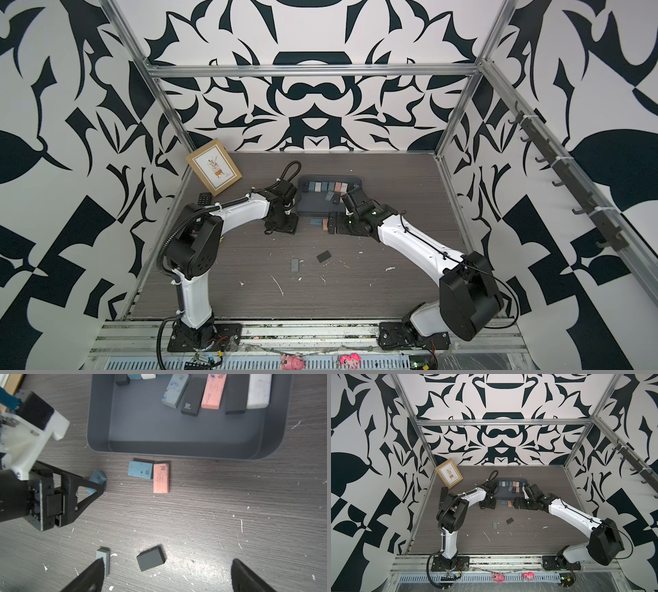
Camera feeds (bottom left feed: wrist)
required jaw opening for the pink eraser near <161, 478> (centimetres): 2.6
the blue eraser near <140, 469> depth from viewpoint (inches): 8.6
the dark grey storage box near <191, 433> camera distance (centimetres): 20.0
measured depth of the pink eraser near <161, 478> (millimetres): 206
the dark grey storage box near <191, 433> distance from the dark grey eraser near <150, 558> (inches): 7.7
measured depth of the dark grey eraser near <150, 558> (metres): 0.212
